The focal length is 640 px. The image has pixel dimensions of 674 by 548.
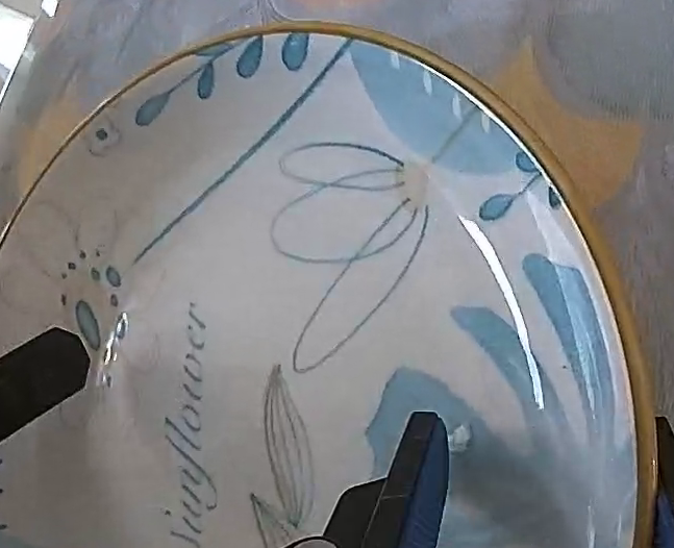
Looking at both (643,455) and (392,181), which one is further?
(392,181)

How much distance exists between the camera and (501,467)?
0.12 m

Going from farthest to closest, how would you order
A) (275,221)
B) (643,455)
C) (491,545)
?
(275,221)
(491,545)
(643,455)

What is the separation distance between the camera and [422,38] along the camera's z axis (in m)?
0.17

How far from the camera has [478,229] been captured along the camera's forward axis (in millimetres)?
129

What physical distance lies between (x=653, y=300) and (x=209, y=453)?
114 millimetres

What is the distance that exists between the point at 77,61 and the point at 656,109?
0.757 ft

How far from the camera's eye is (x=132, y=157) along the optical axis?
0.592ft

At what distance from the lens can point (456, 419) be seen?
0.13 meters

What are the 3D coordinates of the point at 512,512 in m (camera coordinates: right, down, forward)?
(0.032, 0.047, 0.115)

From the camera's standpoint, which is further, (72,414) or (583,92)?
(72,414)

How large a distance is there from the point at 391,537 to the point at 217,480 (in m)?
0.09

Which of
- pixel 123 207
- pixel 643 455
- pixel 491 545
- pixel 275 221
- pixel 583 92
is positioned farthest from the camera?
pixel 123 207

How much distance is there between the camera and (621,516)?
91mm

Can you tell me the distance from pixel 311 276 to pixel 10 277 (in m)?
0.10

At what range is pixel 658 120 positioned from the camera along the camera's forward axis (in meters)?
0.13

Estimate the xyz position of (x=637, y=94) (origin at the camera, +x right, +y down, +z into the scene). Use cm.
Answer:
(6.7, -4.2, 13.2)

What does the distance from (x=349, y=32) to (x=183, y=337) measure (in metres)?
0.09

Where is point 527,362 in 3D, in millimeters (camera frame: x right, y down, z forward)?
(36, 17, 118)

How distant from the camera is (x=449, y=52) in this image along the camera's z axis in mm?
160

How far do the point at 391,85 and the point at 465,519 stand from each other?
0.09m

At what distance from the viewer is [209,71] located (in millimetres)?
165

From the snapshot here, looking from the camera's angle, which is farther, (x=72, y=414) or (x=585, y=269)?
(x=72, y=414)
